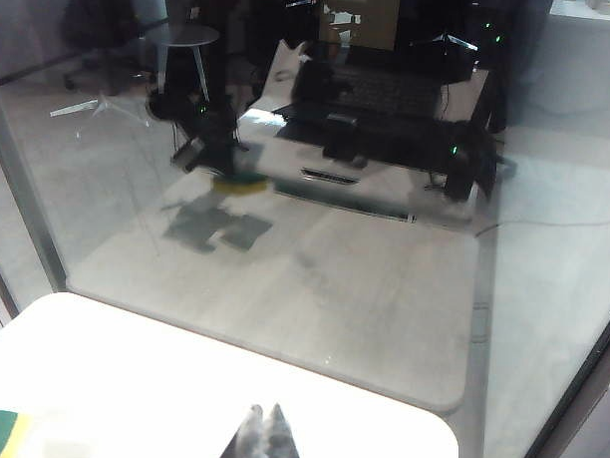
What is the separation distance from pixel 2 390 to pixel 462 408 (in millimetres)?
668

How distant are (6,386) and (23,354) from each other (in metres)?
0.057

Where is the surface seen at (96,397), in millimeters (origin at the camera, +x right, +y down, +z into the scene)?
(-297, 240, 652)

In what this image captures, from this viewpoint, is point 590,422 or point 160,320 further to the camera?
point 160,320

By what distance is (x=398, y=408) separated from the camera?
65.5cm

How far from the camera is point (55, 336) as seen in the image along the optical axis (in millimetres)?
734

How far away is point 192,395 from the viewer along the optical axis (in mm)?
661

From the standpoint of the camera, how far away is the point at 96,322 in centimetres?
76.0

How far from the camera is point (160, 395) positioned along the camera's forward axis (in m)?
0.659

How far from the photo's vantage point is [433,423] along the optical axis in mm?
638

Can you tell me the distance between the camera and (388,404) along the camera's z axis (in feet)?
2.162

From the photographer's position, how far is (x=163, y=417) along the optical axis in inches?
24.90

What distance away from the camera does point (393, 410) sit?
0.652 meters

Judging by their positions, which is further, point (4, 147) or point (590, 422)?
point (4, 147)

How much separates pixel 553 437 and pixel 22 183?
35.53 inches

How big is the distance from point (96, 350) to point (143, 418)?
5.98 inches

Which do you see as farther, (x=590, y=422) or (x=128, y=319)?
(x=128, y=319)

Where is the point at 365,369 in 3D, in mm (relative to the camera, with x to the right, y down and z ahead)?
(94, 219, 707)

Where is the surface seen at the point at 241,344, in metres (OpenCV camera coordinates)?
(-0.103, 0.189, 0.742)

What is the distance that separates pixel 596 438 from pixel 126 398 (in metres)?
0.610

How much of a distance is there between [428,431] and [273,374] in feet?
0.771
